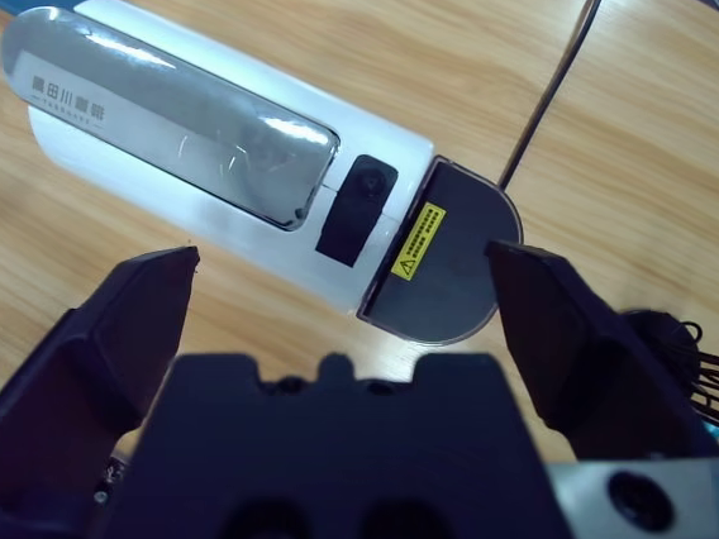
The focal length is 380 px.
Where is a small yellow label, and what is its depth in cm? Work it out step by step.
Position in the image: (425, 225)
Edges: (400, 276), (436, 206)
Apparent size = sqrt((436 - 400)**2 + (276 - 206)**2) = 79 px
Physical size ~ 4.6 cm
Distance from the camera = focal length * physical size / apparent size = 380 * 4.6 / 79 = 22.1 cm
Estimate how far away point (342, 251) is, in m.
0.169
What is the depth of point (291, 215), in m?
0.170
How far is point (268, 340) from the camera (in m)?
0.396
